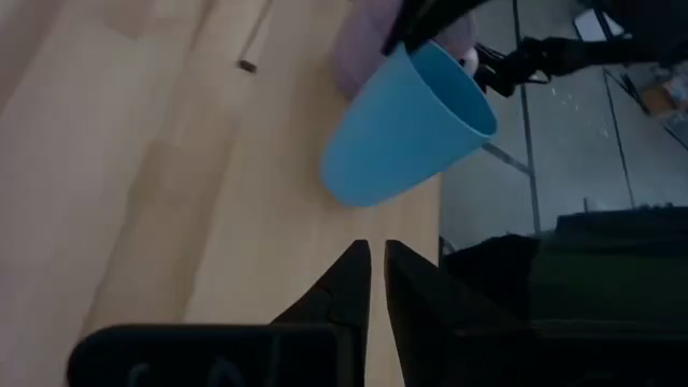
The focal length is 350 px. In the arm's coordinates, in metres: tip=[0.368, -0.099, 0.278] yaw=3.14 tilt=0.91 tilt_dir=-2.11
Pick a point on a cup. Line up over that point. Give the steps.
Cup: at (403, 128)
Going straight down, the gripper lands at: (240, 300)
Gap right in the image ≈ 0.051 m
Gap up in the image ≈ 0.089 m
Image right, in the arm's axes = (cos(yaw), sin(yaw)) = (cos(3.14), sin(3.14)) = (-1.000, 0.002)
Image up, in the arm's axes = (-sin(yaw), cos(yaw)) = (-0.002, -1.000)
Move = gap right * image right + gap up * image up = 0.051 * (-1.000, 0.002) + 0.089 * (-0.002, -1.000) = (-0.051, -0.089) m
Goal = tip + move = (0.368, -0.099) + (-0.051, -0.089) = (0.317, -0.188) m
Distance to move = sqrt((-0.051)^2 + (-0.089)^2) = 0.103 m
Lined up before the move (within 0.02 m)? 0.103 >= 0.02, so no
